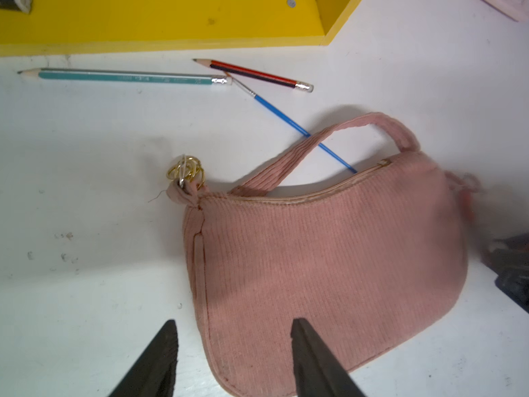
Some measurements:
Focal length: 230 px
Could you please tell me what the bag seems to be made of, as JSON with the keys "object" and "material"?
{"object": "bag", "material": "ribbed fabric, like corduroy"}

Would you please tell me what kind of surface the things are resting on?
They are resting on a flat, whitish surface with a few small dark marks.

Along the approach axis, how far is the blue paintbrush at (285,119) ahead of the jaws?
6.8 inches

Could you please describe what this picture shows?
A pink handbag lies on a pale surface near a few slim writing and painting tools, with part of a yellow object at the top and dark gripper fingers at the bottom.

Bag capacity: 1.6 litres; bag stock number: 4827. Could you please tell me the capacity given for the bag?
The bag's capacity is given as 1.6 litres.

